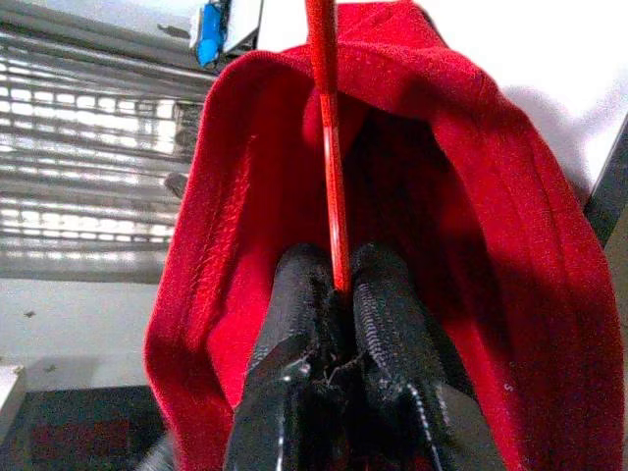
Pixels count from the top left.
From the camera's point of view, is the point at [224, 119] more than 5.3 cm away? Return JSON. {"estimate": true}
20 cm — is the point at [593, 279] closer than that to the camera? Return JSON. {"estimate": true}
Camera-to-point at [223, 129] range in cm? No need to be exact. Return JSON. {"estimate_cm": 10}
How far away does the point at [388, 53] sit from the point where this was shot in cm? No need to be exact. Return JSON. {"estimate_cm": 10}
For this image, determine the depth of the point at [251, 150]. Measure in cm. No need to be exact. Return JSON. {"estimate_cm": 10}
